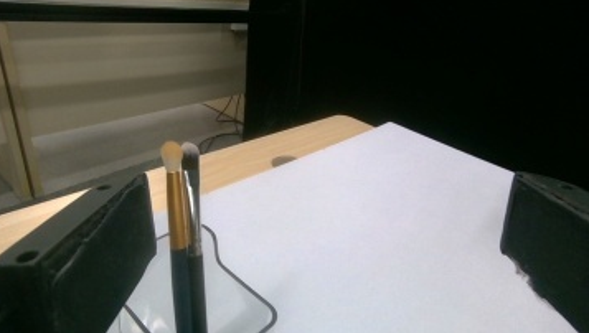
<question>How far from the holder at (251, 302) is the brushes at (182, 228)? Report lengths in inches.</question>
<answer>~4.9 inches.</answer>
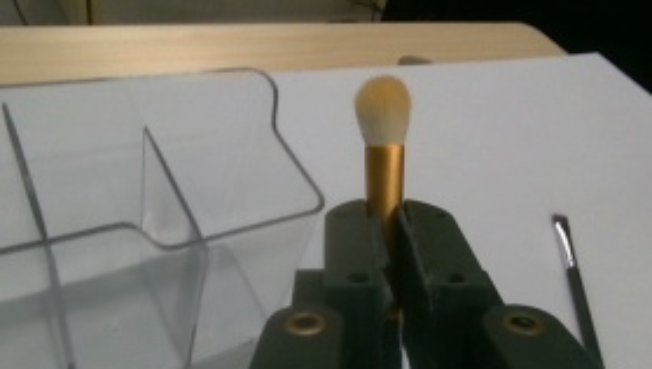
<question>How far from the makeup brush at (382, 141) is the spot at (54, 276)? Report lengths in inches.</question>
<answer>~3.6 inches.</answer>
